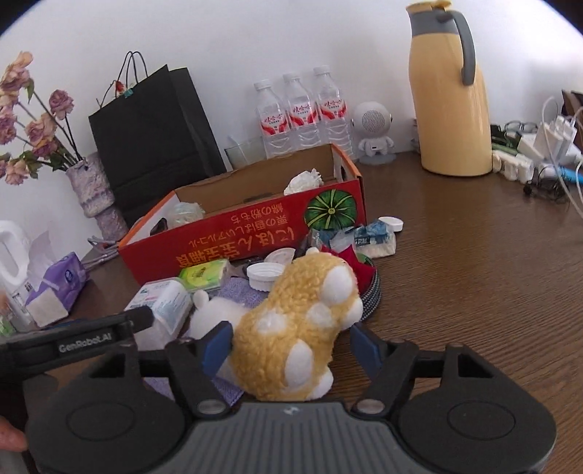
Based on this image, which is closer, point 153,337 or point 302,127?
point 153,337

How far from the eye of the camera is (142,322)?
0.184 metres

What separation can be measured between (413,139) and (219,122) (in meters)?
0.450

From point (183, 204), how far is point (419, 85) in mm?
445

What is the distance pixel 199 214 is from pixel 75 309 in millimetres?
294

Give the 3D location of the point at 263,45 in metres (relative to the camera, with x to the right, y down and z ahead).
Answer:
(-0.063, -0.466, 0.440)

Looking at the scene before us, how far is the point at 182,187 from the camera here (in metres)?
0.498

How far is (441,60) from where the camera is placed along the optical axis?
0.919 ft

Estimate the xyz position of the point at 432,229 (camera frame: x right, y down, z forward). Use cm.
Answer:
(16.2, -3.9, 28.4)

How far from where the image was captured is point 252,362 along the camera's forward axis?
0.137 m

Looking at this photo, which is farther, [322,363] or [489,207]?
[489,207]

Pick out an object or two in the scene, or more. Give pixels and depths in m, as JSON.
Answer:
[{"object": "yellow thermos jug", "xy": [450, 95], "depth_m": 0.306}, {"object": "yellow-and-white plush toy", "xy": [295, 328], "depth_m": 0.145}]

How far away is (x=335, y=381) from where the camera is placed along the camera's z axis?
6.75 inches

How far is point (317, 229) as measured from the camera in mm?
296

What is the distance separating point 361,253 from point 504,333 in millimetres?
150

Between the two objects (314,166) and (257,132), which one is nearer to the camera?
(314,166)

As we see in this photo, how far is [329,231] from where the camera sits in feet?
0.954

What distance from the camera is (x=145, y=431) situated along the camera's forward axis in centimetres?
4.3
